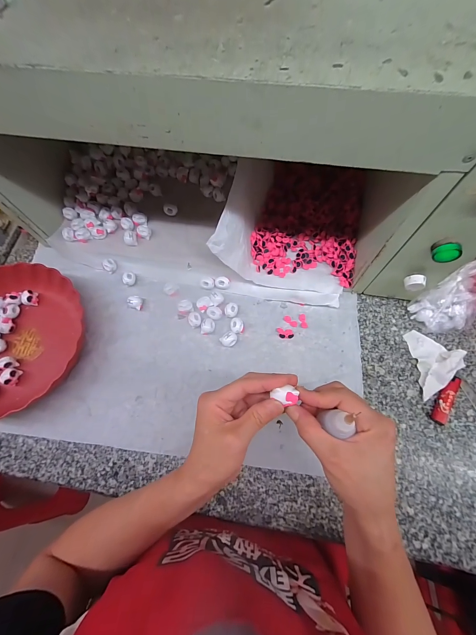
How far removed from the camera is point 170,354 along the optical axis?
420 mm

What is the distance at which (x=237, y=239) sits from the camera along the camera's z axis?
40.4cm

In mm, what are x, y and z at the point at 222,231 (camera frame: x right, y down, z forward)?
(-23, -126, 386)

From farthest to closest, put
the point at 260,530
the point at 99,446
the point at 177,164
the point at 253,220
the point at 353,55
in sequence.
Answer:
the point at 177,164 → the point at 253,220 → the point at 99,446 → the point at 260,530 → the point at 353,55

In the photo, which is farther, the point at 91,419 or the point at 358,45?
the point at 91,419

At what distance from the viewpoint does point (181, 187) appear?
1.725 feet

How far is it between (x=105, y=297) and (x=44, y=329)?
4.34 inches

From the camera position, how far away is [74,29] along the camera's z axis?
0.750 ft

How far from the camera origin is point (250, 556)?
248 mm

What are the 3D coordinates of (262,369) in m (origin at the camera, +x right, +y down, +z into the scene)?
(0.039, 0.082, 0.403)

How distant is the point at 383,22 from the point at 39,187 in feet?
1.65

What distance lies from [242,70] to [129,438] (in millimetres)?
432

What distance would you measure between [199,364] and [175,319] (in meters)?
0.09

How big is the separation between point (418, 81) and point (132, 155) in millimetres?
486

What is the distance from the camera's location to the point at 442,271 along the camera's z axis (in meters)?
0.36

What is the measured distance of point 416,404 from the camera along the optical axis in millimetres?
377

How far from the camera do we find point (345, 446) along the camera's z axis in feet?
0.68

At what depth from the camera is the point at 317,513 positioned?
33.2 centimetres

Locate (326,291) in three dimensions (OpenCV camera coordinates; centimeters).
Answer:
(14.9, -4.2, 43.6)

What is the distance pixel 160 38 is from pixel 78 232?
34.8 cm

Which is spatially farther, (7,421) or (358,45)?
(7,421)

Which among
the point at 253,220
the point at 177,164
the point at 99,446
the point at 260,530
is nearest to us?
the point at 260,530

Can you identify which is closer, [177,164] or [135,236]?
[135,236]
